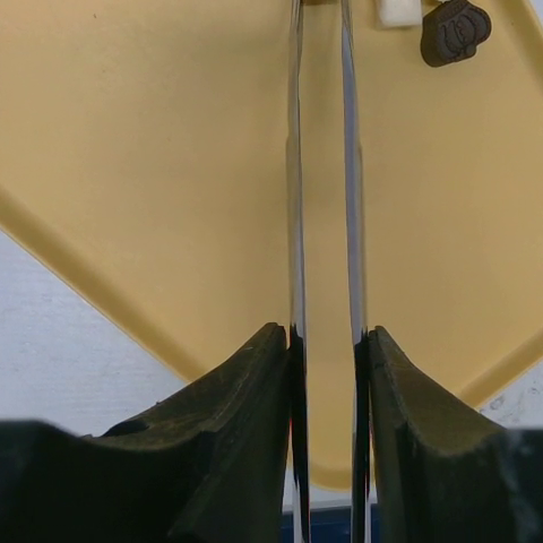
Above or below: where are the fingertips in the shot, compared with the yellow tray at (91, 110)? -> Below.
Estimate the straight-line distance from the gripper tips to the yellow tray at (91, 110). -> 13.5 centimeters.
